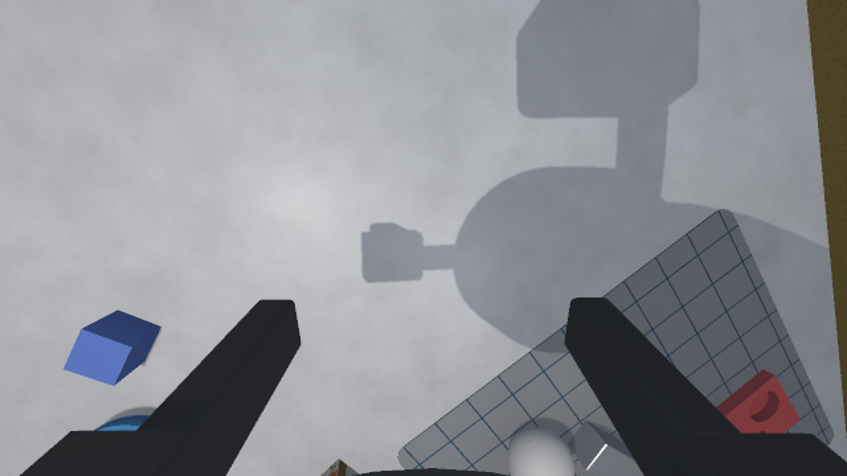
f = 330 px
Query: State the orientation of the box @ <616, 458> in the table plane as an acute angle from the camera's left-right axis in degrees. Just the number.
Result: 35
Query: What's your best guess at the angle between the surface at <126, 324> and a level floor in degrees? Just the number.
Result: 90
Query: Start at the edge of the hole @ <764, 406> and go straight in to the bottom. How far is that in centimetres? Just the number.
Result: 0.9
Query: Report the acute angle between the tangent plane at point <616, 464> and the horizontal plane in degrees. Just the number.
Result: 0
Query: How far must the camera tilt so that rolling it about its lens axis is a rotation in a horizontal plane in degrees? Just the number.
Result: 13
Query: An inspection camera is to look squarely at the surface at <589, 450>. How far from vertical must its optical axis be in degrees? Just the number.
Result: 90
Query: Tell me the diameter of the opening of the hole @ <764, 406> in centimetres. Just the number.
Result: 3.2
